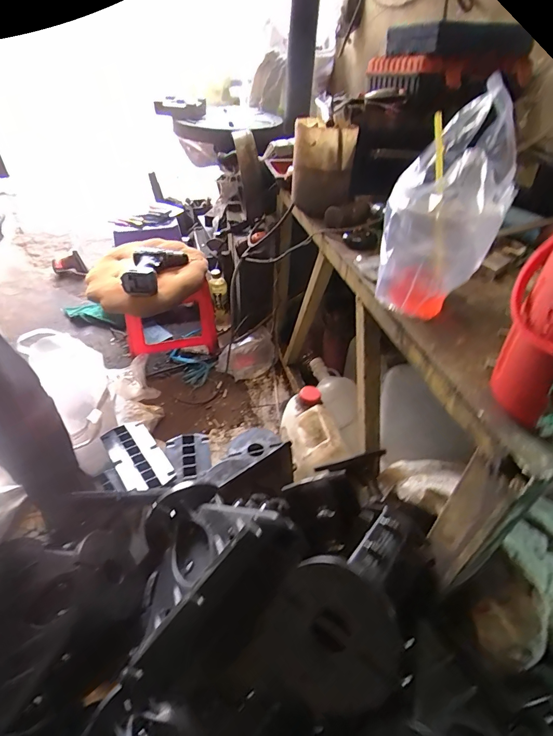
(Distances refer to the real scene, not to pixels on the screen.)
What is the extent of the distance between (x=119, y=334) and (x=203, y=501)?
98.5 centimetres

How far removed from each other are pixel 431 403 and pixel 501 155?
1.263 ft

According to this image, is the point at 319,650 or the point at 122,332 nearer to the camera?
the point at 319,650

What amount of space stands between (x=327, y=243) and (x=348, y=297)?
296 millimetres

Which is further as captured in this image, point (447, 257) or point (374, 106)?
point (374, 106)

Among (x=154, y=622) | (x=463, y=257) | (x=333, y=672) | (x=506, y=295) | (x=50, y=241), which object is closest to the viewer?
(x=333, y=672)

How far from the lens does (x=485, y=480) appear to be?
38.5 centimetres

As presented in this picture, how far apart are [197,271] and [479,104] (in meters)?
0.824

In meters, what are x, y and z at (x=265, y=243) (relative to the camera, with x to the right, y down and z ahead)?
(-0.027, -0.321, 0.998)

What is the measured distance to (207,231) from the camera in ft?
5.797

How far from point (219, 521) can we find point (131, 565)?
0.204 meters

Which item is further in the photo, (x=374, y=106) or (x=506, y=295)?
(x=374, y=106)

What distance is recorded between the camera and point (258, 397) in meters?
1.131

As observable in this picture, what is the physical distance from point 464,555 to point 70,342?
2.917ft

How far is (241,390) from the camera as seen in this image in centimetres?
115.1

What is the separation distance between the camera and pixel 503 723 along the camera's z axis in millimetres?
379

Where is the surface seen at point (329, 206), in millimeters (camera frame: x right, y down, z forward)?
(101, -305, 734)

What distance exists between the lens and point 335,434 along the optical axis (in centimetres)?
74.6

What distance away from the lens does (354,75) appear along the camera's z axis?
1.813 m

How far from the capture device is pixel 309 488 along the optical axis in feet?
1.663

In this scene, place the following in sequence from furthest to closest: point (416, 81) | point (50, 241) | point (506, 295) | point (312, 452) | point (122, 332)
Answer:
point (50, 241), point (122, 332), point (416, 81), point (312, 452), point (506, 295)

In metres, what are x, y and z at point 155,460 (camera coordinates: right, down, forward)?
(-0.238, 0.183, 0.765)

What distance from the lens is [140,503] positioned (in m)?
0.645
